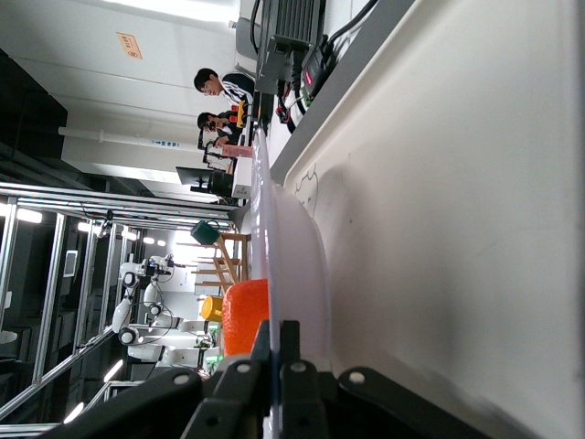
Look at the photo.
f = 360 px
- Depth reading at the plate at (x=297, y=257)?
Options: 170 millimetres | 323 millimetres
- 170 millimetres
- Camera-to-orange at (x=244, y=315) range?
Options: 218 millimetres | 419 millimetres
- 218 millimetres
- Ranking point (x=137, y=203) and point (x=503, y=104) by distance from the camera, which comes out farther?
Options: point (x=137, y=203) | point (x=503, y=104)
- point (x=137, y=203)
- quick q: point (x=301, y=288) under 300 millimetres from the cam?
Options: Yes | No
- Yes
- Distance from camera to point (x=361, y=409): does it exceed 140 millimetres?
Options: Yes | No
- No
